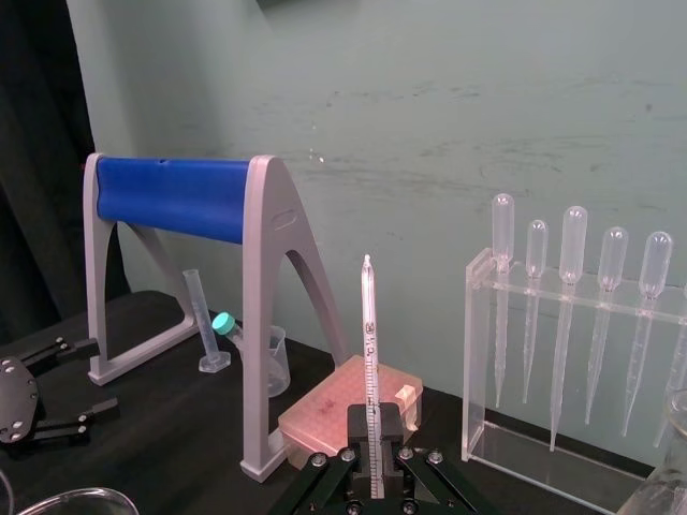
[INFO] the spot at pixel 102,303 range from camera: 51.6 centimetres
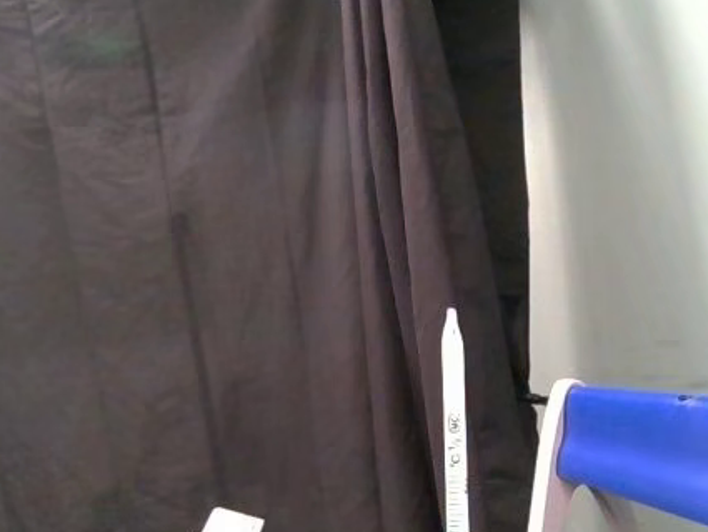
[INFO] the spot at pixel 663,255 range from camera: 94.4 centimetres
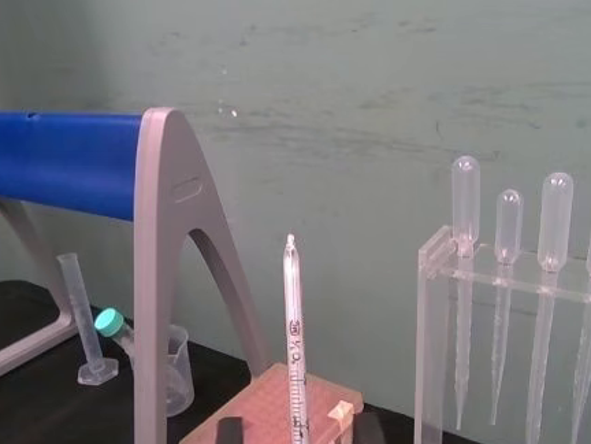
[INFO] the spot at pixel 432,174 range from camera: 65.0 centimetres
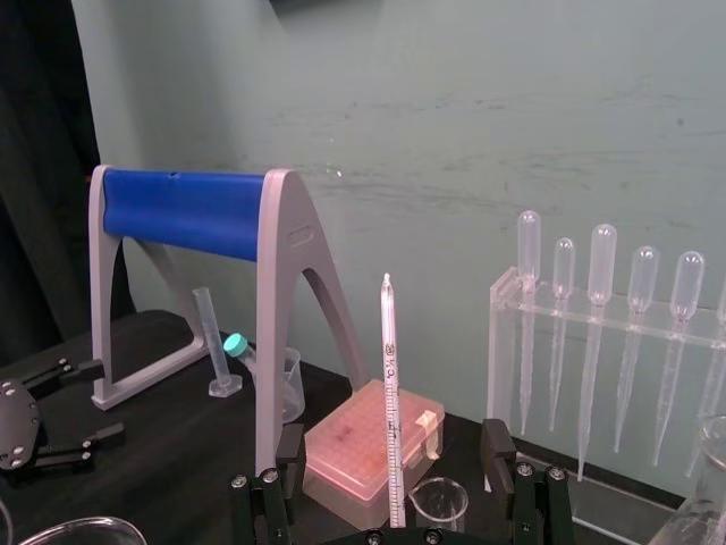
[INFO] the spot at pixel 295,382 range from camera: 48.1 centimetres
